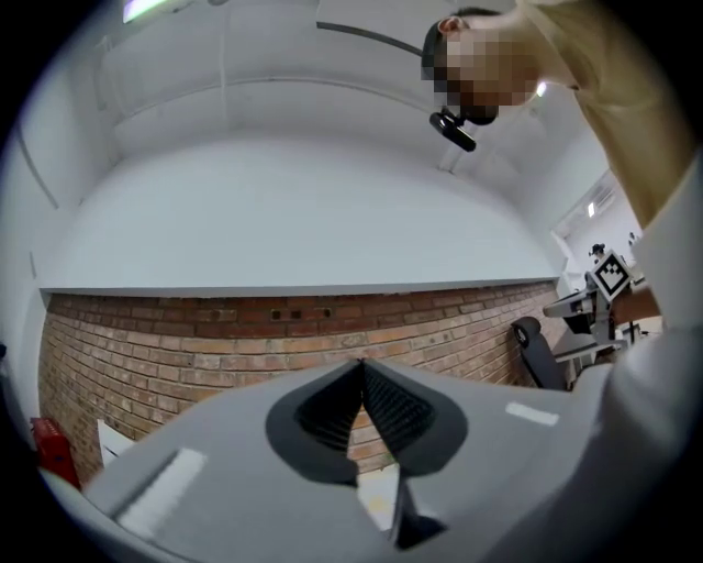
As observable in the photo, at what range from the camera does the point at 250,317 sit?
1.820 ft

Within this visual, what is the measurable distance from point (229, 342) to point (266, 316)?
171 millimetres

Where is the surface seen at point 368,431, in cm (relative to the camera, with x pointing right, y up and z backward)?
(4.8, -53.1, -45.2)

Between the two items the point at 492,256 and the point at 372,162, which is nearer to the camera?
the point at 492,256

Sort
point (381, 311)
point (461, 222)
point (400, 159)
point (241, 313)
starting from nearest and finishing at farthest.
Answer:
point (241, 313) → point (381, 311) → point (461, 222) → point (400, 159)

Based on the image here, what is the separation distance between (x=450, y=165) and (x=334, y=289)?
1949mm

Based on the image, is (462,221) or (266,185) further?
(462,221)

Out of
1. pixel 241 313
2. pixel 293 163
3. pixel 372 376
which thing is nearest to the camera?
pixel 372 376

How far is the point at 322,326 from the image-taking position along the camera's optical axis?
607 millimetres

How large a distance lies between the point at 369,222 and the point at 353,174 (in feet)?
1.484

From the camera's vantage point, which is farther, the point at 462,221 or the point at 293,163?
the point at 462,221

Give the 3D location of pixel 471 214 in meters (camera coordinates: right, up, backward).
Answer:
(0.939, 0.516, -1.112)

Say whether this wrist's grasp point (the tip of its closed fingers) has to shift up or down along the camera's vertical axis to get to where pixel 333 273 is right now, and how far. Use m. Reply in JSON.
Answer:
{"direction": "up", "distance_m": 0.074}

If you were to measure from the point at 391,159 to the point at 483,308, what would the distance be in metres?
1.340

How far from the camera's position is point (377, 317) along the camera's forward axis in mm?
675

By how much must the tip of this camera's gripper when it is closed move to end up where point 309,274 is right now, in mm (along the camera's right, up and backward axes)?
(-160, 70, -430)

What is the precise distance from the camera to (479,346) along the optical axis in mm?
713

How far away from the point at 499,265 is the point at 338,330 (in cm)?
107.9

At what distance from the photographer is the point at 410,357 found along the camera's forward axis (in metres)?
0.620

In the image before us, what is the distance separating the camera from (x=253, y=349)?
1.655 ft

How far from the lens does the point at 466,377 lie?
2.030 feet

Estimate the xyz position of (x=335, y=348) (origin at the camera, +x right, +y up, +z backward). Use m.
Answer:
(-0.071, -0.254, -0.579)

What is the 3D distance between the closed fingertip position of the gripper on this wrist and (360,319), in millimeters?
556

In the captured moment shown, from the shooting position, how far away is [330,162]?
0.956m

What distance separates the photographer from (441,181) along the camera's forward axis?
1.267 meters

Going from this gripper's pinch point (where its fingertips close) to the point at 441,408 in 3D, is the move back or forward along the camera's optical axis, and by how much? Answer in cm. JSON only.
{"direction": "back", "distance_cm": 6.2}

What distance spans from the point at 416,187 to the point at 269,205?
3.199ft
